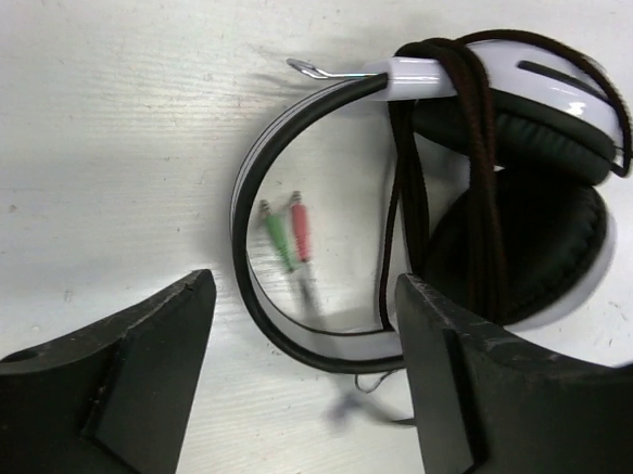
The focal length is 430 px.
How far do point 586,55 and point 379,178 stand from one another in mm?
192

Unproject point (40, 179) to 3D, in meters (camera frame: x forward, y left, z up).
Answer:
(0.184, 0.120, 0.025)

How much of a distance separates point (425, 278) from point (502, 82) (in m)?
0.124

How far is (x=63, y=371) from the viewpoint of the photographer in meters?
0.066

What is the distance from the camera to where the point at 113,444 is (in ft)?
0.268

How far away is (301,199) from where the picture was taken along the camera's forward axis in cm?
23.5

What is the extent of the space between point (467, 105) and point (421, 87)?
0.021 m

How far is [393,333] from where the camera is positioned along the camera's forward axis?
0.276 m

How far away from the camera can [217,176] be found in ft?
0.703

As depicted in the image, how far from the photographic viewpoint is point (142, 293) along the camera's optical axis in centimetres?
21.1

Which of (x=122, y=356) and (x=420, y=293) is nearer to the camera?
(x=122, y=356)

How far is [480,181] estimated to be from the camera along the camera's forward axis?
0.591 ft

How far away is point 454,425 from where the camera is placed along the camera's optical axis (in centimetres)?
8.7

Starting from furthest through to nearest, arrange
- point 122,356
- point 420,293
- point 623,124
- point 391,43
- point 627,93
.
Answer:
point 627,93, point 391,43, point 623,124, point 420,293, point 122,356

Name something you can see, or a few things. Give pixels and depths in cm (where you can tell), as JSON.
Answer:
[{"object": "dark cord", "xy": [473, 165]}, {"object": "earcups", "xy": [544, 241], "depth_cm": 19.5}]

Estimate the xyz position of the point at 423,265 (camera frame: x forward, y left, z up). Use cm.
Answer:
(26.3, -6.6, -1.7)

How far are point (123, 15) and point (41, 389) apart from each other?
0.581 feet

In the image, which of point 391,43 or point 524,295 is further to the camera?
point 391,43
